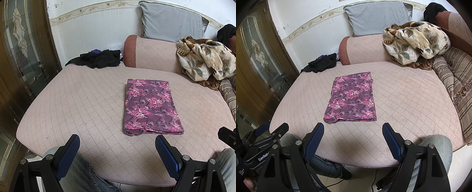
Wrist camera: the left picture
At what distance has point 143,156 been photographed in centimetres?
28.7

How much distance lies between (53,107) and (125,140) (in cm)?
40.7

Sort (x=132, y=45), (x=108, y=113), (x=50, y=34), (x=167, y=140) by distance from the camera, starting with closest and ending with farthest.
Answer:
(x=167, y=140) < (x=108, y=113) < (x=132, y=45) < (x=50, y=34)

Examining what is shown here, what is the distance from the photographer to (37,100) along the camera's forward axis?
21.63 inches

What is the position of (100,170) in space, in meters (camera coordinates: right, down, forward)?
(-0.054, 0.229, 0.266)

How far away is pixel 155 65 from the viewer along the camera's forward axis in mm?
749

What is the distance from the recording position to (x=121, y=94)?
0.528 m

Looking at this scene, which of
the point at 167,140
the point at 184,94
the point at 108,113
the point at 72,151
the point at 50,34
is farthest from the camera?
the point at 50,34

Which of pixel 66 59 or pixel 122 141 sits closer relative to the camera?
pixel 122 141

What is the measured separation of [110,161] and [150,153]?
0.433ft

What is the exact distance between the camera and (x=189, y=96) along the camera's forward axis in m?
0.497

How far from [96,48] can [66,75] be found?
0.533 metres

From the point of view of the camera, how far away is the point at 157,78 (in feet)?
2.136

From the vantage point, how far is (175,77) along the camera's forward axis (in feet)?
2.175

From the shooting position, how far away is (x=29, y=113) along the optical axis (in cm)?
45.7

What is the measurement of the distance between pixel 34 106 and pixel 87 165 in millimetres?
526

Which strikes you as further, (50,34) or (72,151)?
(50,34)

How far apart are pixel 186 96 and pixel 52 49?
141.7 centimetres

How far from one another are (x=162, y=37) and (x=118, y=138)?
0.840m

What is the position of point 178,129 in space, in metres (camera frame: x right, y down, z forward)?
(0.221, 0.119, 0.325)

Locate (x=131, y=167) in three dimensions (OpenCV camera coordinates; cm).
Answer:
(4.3, 21.8, 26.7)

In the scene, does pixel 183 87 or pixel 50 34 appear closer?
pixel 183 87

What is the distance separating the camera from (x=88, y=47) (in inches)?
43.41
